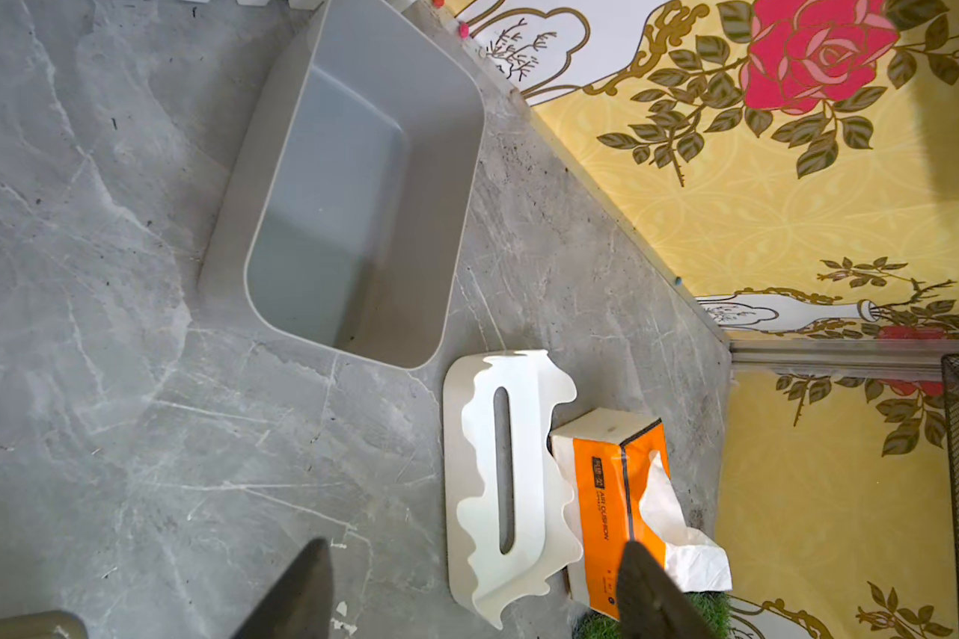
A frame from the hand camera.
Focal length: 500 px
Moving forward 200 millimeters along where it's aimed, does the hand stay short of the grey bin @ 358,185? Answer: yes
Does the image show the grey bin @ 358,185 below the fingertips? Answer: no
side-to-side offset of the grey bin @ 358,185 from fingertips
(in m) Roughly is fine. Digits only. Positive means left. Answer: 0.08
